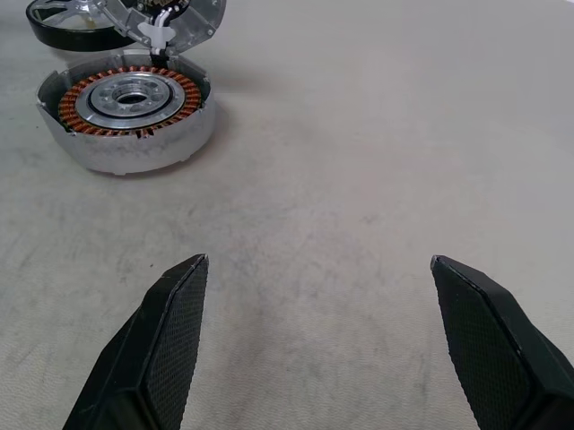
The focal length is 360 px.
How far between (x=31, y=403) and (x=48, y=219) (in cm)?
8.6

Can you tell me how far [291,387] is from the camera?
12.5cm

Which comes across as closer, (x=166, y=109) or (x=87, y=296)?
(x=87, y=296)

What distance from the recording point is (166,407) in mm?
69

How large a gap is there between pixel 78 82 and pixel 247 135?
104mm

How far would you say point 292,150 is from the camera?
0.720ft

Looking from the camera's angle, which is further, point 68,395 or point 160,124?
point 160,124

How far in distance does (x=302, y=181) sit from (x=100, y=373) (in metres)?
0.152

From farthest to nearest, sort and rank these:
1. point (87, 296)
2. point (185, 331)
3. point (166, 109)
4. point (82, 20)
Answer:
point (82, 20), point (166, 109), point (87, 296), point (185, 331)

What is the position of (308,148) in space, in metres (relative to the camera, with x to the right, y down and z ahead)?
(0.015, -0.041, 0.222)

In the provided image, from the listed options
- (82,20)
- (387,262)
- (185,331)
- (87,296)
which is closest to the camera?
(185,331)

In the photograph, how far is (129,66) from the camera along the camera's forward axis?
227 millimetres

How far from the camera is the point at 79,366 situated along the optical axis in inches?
4.88

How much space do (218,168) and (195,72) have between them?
6.9cm

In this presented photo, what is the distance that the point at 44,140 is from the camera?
8.31 inches

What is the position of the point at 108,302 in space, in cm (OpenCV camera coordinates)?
(-7.0, 3.6, 14.1)

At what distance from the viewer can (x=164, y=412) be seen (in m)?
0.067

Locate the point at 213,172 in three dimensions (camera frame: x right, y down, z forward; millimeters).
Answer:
(-39, -23, 200)

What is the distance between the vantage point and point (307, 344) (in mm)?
137

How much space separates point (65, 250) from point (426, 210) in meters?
0.180

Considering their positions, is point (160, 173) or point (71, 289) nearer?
point (71, 289)

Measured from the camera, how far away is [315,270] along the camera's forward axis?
0.528 feet

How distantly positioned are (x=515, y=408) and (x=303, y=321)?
8.6 centimetres
